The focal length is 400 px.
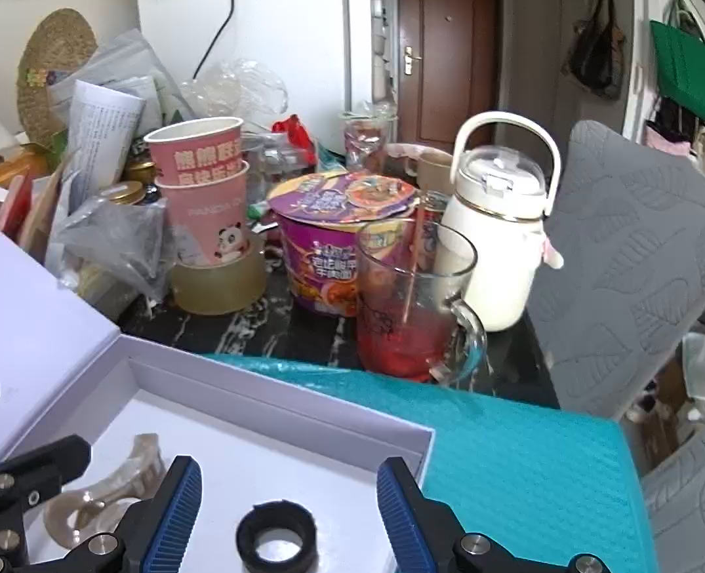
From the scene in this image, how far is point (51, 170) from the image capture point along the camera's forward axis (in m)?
0.441

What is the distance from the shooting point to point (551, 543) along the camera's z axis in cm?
18.7

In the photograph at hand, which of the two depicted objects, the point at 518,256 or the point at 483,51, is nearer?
the point at 518,256

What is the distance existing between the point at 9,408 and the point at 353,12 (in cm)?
85.9

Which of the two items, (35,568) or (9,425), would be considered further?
(9,425)

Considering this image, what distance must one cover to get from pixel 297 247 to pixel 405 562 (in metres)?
0.292

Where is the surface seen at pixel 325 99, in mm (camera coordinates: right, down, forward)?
(-43, -402, 801)

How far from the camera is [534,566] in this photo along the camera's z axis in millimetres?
69

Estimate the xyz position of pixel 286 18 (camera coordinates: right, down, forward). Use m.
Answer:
(-0.108, -0.564, 0.698)

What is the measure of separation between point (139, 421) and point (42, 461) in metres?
0.159

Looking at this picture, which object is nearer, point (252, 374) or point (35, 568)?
point (35, 568)

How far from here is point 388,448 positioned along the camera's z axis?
215 mm

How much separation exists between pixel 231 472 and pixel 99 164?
368mm

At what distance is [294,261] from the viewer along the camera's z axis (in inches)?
14.25

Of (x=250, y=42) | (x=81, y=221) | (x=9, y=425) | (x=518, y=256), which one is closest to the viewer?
(x=9, y=425)

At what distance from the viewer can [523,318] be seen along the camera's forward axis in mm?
402

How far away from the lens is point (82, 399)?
0.216 metres

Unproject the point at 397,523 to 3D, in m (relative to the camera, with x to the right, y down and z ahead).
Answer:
(0.014, 0.061, 0.092)

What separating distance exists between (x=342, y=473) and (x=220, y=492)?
0.077m

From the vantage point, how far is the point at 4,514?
0.066 metres

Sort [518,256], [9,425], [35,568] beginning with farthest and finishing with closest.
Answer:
[518,256] > [9,425] > [35,568]

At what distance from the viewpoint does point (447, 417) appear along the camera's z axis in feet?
0.873

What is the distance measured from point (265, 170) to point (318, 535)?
48.2 cm
